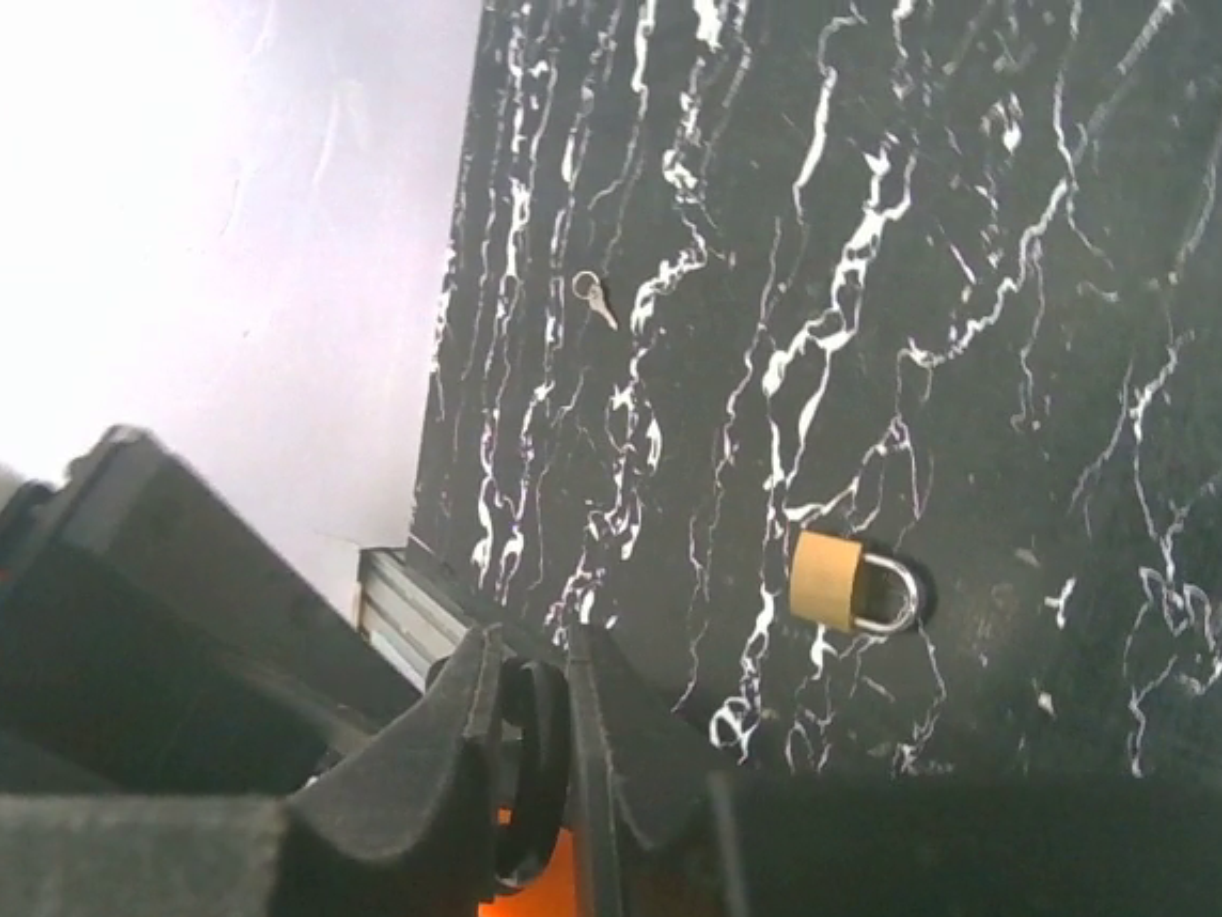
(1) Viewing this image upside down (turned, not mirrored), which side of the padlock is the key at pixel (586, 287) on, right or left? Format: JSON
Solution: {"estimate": "right"}
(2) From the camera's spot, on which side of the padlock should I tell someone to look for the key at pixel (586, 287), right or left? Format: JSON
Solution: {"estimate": "left"}
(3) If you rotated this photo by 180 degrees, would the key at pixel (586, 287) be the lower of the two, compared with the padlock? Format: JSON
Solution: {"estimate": "yes"}
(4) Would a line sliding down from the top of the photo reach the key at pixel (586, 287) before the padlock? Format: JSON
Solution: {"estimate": "yes"}
